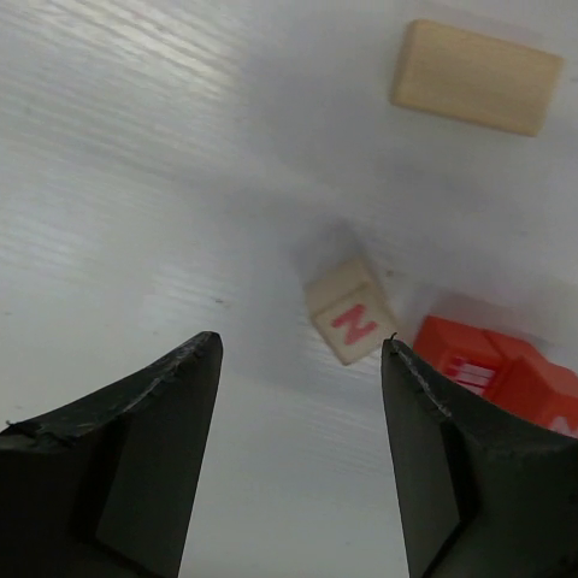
> If the camera panned right, would the tan cube at pixel 456,72's distance from the centre of the view grow?
no
> To hold on to the tan cube at pixel 456,72 for as long as possible while panning, which way should the camera go, left or right?
right
